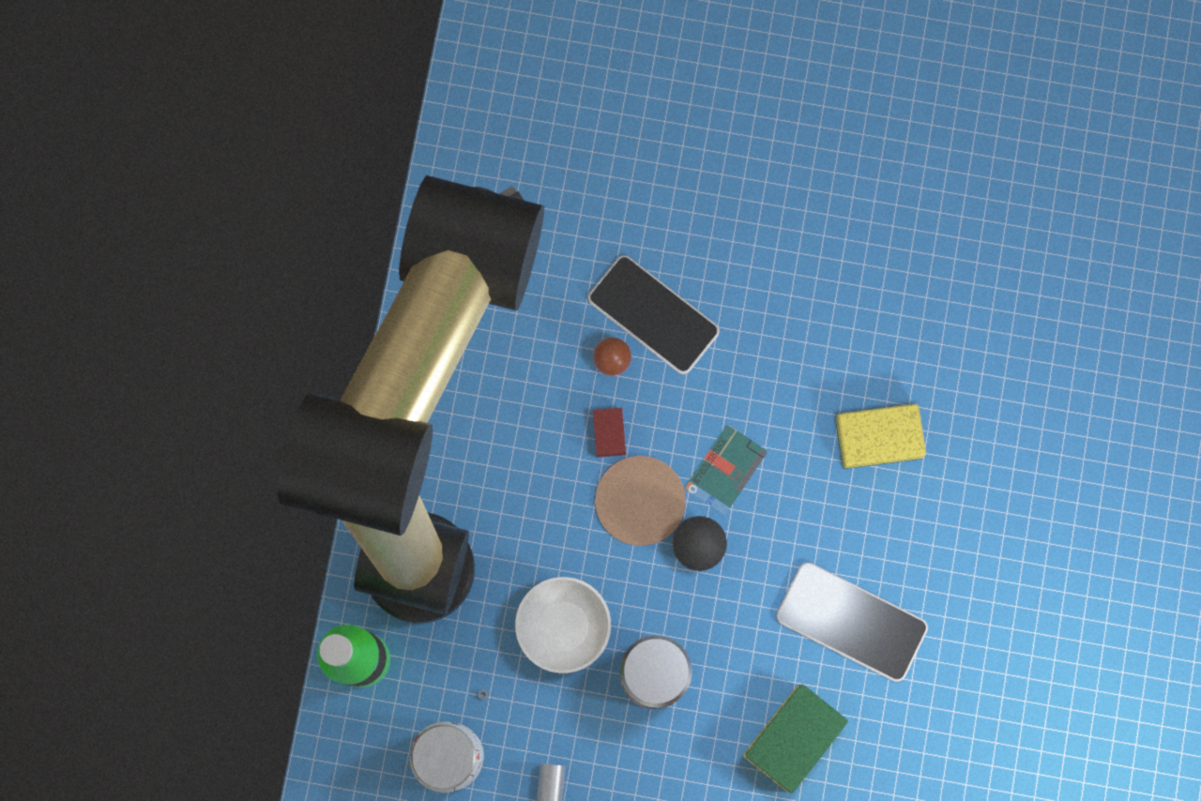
From this vantage point, how far off is the phone @ (653, 314)? Tell me briefly. Answer: About 2.31 metres.
Say the depth of the can @ (655, 672). Tell me briefly. Answer: That's 2.14 metres.
Camera-wise, point (494, 668) or point (0, 478), which is closer? Tell me briefly. Answer: Point (494, 668), I think.
How far away from the viewer does the ball @ (699, 543) sit? Tell me briefly. Answer: It's roughly 2.22 metres from the lens.
